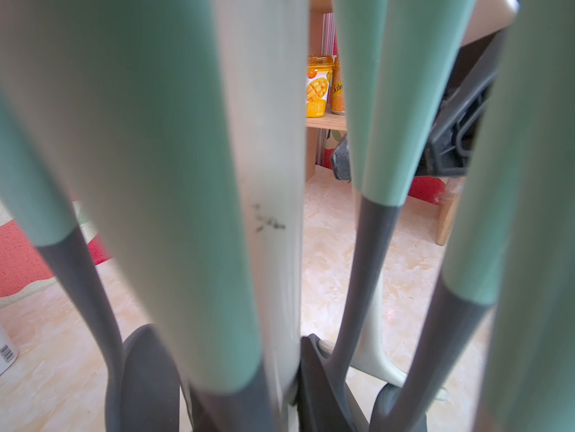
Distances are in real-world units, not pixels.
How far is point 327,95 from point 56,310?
650 millimetres

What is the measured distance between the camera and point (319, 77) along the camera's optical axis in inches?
20.32

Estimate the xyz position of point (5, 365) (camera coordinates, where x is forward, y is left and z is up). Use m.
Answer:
(0.308, 0.386, -0.192)

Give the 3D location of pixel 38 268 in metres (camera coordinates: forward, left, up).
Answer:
(0.426, 0.468, -0.092)

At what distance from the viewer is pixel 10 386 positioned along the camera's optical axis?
29.5 centimetres

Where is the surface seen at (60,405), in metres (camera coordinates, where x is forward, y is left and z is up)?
(0.282, 0.280, -0.217)

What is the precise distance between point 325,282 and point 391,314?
114 millimetres

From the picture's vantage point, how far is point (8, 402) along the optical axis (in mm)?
282

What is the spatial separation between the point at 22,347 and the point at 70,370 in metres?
0.101

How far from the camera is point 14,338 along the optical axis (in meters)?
0.344

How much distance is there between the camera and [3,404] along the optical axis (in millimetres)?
280

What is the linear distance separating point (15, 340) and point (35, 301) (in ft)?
0.235

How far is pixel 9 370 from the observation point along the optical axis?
31.0cm

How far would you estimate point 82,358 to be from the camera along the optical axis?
1.071 feet

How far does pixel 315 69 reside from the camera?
512 mm

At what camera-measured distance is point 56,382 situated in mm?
302
